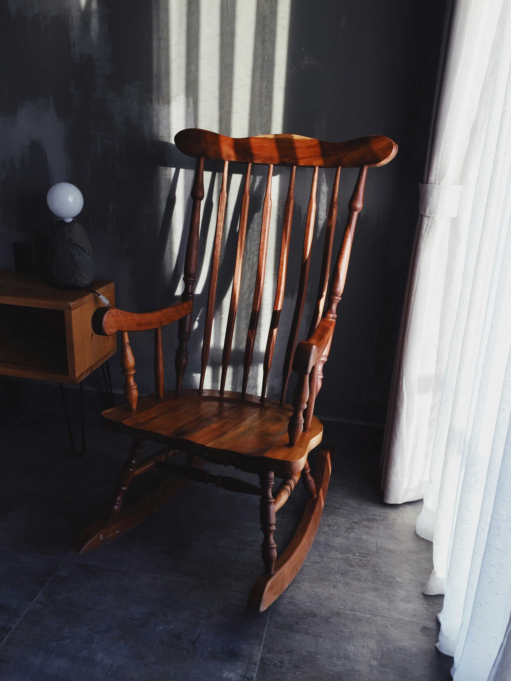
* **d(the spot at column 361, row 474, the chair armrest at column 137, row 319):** 3 ft
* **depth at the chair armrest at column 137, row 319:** 5 ft
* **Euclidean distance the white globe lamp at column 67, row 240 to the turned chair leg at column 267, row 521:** 3 ft
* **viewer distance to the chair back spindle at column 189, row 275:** 6 ft
